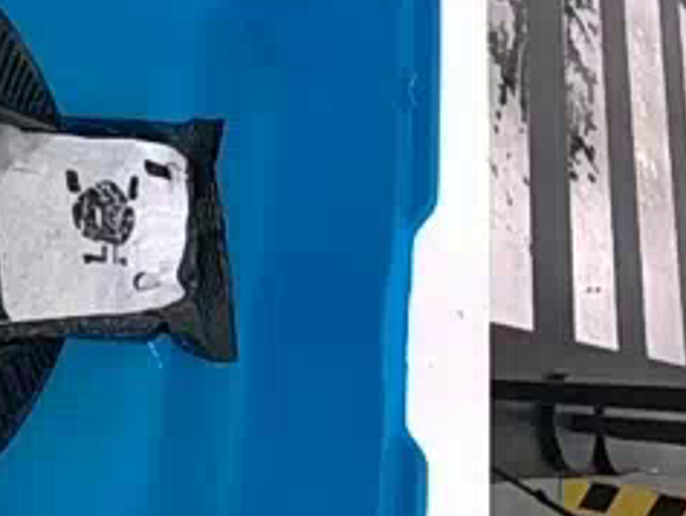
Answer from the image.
Prompt: What's the camera depth reading for the white-labelled black packet at pixel (94,230)?
1. 17.9 cm
2. 10.2 cm
Response: 1

Prompt: Give me the difference in range between the point at (467,317) and the point at (151,256), the first being farther.
1. 6.5 cm
2. 3.6 cm
3. 20.6 cm
4. 11.6 cm
Response: 3

Prompt: How far from the camera would you say the point at (534,331) is?
1. 219.4 cm
2. 153.1 cm
Response: 1

Prompt: How far does the point at (554,265) lie from the point of view of this shot?
1. 132.3 cm
2. 422.5 cm
3. 236.4 cm
4. 755.0 cm
Response: 3

